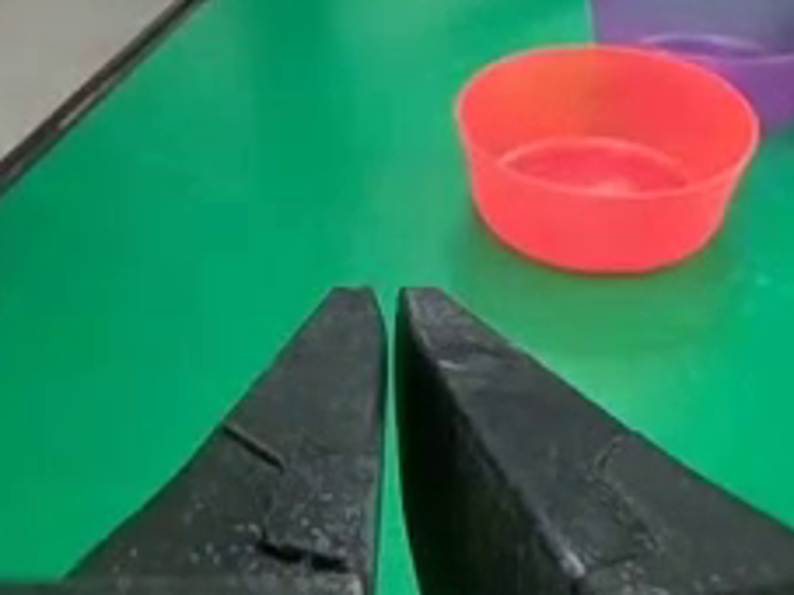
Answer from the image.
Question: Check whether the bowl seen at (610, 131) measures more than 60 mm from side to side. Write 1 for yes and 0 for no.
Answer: 1

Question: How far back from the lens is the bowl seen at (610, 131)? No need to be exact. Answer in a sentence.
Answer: The depth is 546 mm.

